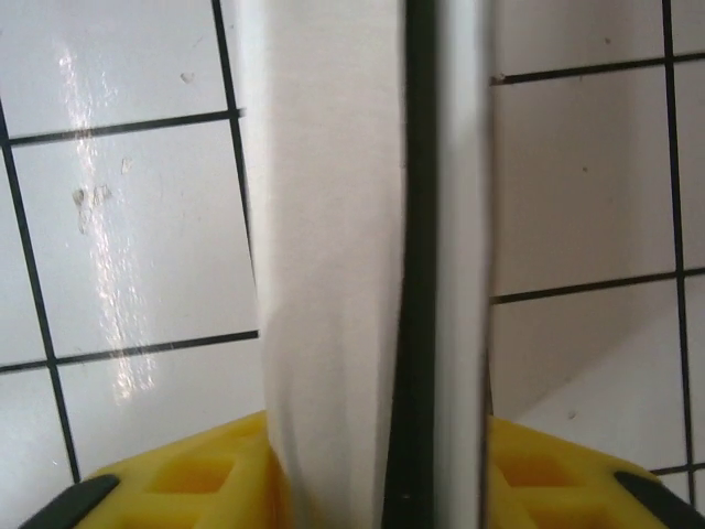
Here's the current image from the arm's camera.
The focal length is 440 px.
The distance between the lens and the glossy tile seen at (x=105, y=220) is 7.7 inches.
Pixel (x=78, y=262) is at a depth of 7.7 inches.
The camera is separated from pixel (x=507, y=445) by 2.8 inches.
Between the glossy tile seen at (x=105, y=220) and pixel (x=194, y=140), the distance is 2.1 inches.
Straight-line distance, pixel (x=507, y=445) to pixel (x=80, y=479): 8.6 inches.
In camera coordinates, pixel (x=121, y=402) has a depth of 8.0 inches.
